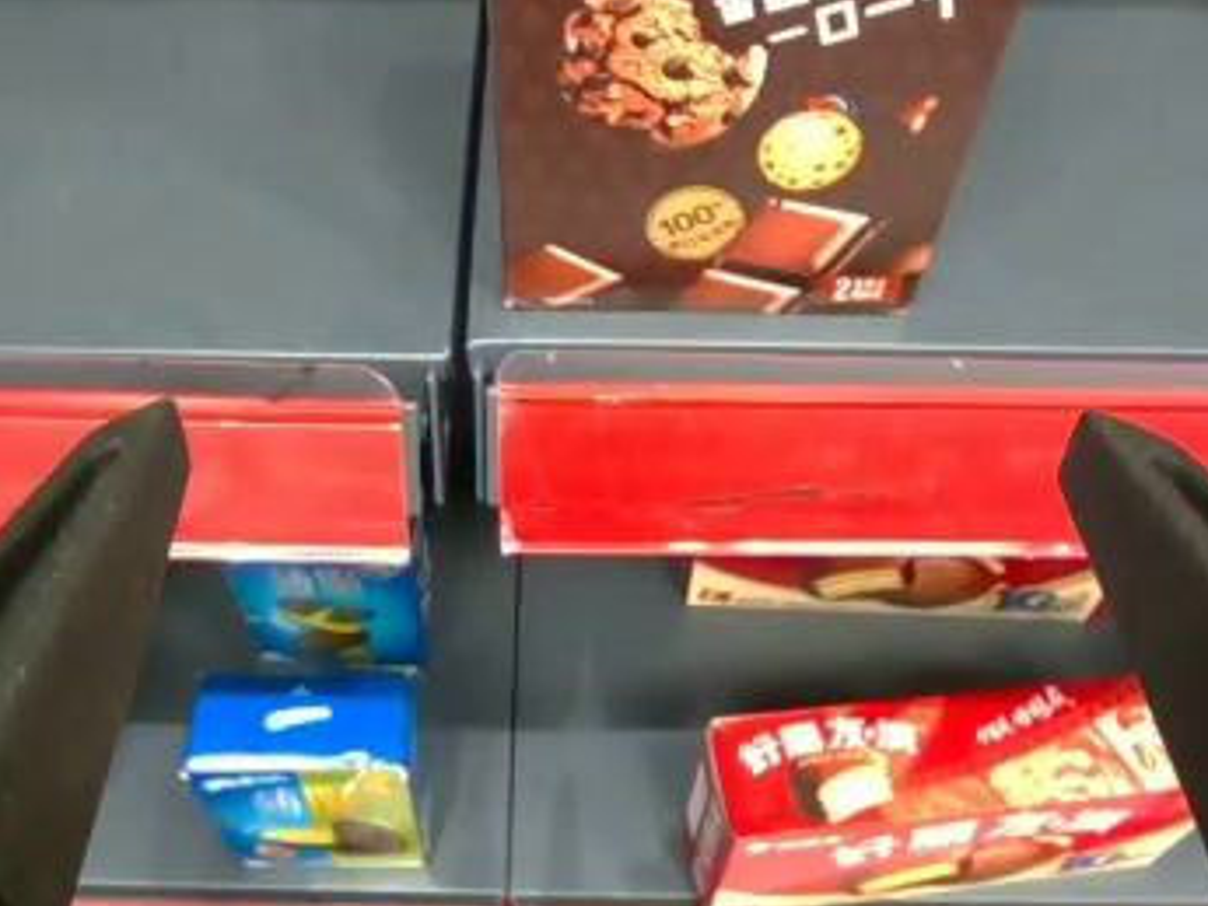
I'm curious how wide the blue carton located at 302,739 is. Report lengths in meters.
0.096m.
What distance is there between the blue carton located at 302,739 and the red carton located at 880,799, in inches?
9.8in.
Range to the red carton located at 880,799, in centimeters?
49.3cm.
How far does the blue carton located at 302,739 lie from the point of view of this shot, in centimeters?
49.0cm.
